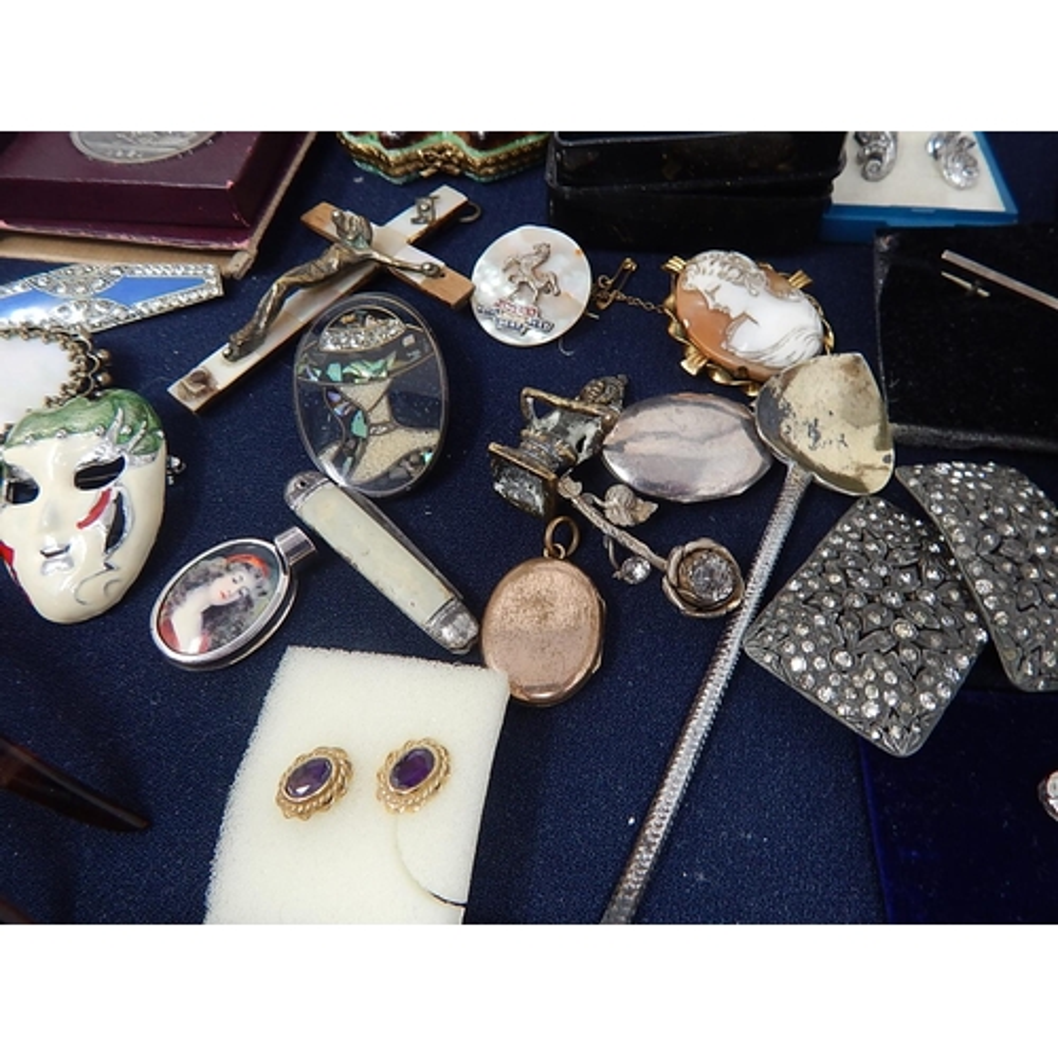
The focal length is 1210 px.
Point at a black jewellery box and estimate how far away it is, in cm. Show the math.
Position in the image: (692, 189)
Edge pixels: (549, 191), (832, 187)
Apparent size = sqrt((832 - 549)**2 + (191 - 187)**2) = 283 px
Physical size ~ 6.8 cm
Distance = focal length * physical size / apparent size = 1210 * 6.8 / 283 = 29.1 cm
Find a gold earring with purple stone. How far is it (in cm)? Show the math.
Position in the image: (314, 781)
Edge pixels: (282, 809), (348, 756)
Apparent size = sqrt((348 - 282)**2 + (809 - 756)**2) = 85 px
Physical size ~ 1.6 cm
Distance = focal length * physical size / apparent size = 1210 * 1.6 / 85 = 22.8 cm
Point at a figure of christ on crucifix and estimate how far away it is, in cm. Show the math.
Position in the image: (318, 274)
Edge pixels: (225, 352), (373, 235)
Apparent size = sqrt((373 - 225)**2 + (352 - 235)**2) = 189 px
Physical size ~ 4.5 cm
Distance = focal length * physical size / apparent size = 1210 * 4.5 / 189 = 28.8 cm
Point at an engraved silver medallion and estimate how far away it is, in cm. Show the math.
Position in the image: (138, 144)
Edge pixels: (77, 147), (214, 134)
Apparent size = sqrt((214 - 77)**2 + (147 - 134)**2) = 138 px
Physical size ~ 3.4 cm
Distance = focal length * physical size / apparent size = 1210 * 3.4 / 138 = 29.8 cm
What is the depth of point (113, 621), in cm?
25.9
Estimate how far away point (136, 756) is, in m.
0.246
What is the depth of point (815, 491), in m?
0.273
